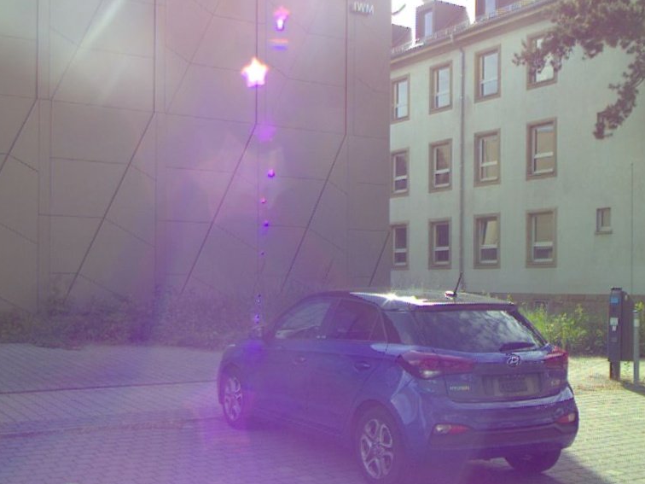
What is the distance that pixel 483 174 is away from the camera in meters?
36.7

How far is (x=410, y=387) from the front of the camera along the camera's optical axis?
626 centimetres

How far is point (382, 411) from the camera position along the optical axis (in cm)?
638

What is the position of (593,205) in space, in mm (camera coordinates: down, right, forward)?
(-1292, 10008, 32234)

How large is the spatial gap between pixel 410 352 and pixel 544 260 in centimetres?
2874

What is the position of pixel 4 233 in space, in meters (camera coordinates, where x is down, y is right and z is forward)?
(-0.18, -6.77, 17.41)

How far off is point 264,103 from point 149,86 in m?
3.07

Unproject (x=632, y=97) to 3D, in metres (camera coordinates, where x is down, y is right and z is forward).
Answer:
(-4.87, 10.90, 30.86)

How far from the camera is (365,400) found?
6655 millimetres

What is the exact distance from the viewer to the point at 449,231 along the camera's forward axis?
126 feet

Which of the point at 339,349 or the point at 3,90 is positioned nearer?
the point at 339,349

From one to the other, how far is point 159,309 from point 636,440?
10764 millimetres

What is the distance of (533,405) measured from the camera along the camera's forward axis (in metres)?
6.52

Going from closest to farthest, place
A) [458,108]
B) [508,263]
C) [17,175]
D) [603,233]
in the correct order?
[17,175] → [603,233] → [508,263] → [458,108]

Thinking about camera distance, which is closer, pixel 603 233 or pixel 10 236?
pixel 10 236

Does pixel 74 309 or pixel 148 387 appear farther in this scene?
pixel 74 309

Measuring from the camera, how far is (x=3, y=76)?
692 inches

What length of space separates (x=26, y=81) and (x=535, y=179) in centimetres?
2231

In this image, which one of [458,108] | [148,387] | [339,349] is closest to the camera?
[339,349]

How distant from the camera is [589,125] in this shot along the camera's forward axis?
3237 cm

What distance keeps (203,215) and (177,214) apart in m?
0.69

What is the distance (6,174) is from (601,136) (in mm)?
22355

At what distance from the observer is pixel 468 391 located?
635 centimetres
